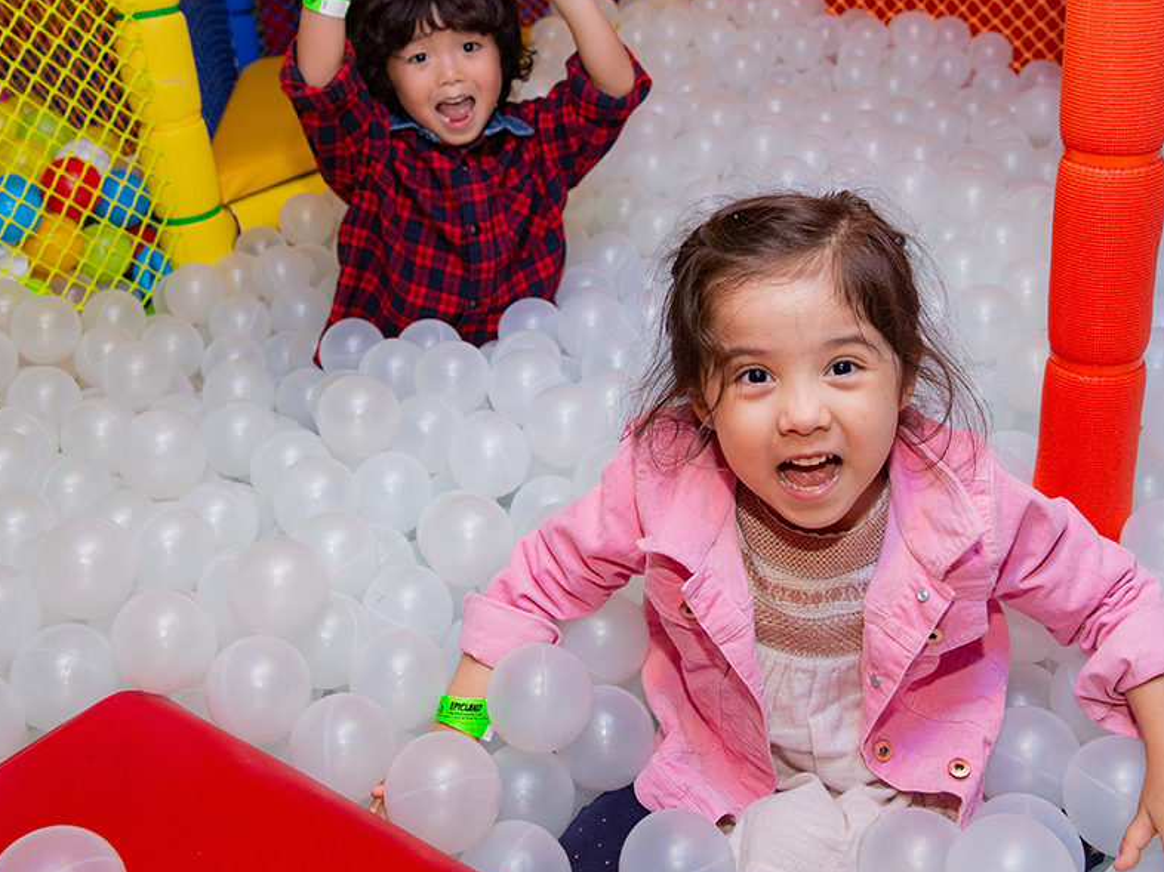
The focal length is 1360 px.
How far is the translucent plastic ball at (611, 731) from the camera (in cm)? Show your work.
Opposite edges: (628, 691), (577, 785)
True size ≈ 10.3 cm
Size in pixels = √((628 - 577)² + (785 - 691)²) = 107 px
Depth = focal length · true size / size in pixels = 1360 · 10.3 / 107 = 130.9 cm
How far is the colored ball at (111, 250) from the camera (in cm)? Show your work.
Opposite edges: (105, 222), (105, 286)
True size ≈ 10.9 cm
Size in pixels = 286 - 222 = 64 px
Depth = focal length · true size / size in pixels = 1360 · 10.9 / 64 = 231.6 cm
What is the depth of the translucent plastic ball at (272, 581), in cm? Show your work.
Opposite edges: (283, 535), (283, 638)
True size ≈ 10.8 cm
Size in pixels = 638 - 535 = 103 px
Depth = focal length · true size / size in pixels = 1360 · 10.8 / 103 = 142.6 cm
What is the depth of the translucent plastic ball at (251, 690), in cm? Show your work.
Opposite edges: (257, 634), (257, 745)
True size ≈ 10.8 cm
Size in pixels = 745 - 634 = 111 px
Depth = focal length · true size / size in pixels = 1360 · 10.8 / 111 = 132.3 cm
